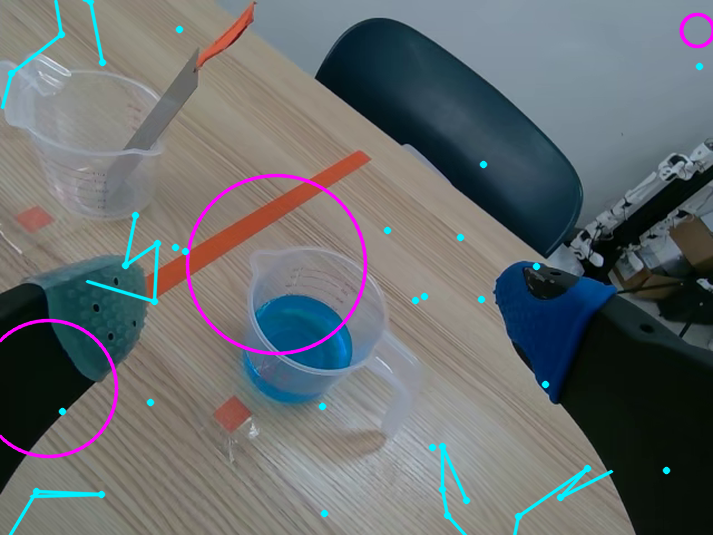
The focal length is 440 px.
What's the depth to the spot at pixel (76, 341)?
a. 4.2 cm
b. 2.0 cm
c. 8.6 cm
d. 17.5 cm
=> c
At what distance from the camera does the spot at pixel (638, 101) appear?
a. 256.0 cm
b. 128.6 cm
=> b
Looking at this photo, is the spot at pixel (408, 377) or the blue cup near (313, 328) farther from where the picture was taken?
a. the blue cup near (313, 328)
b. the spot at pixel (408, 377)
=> a
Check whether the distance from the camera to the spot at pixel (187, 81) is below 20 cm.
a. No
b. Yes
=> a
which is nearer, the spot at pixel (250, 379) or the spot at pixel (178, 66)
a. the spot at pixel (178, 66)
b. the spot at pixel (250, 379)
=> b
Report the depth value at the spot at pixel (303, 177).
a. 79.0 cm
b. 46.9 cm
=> b
